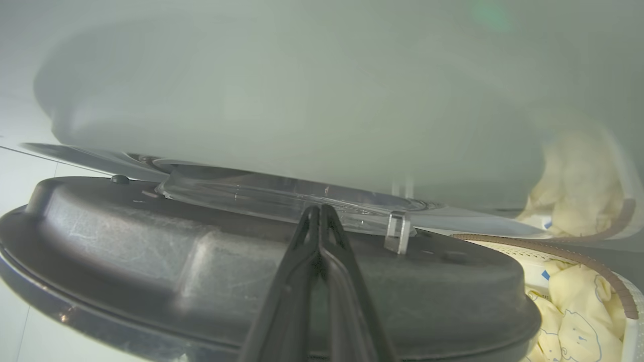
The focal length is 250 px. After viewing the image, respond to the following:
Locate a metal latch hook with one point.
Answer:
(397, 233)

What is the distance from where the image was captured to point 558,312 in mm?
332

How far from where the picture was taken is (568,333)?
314 mm

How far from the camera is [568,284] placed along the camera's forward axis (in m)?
0.324
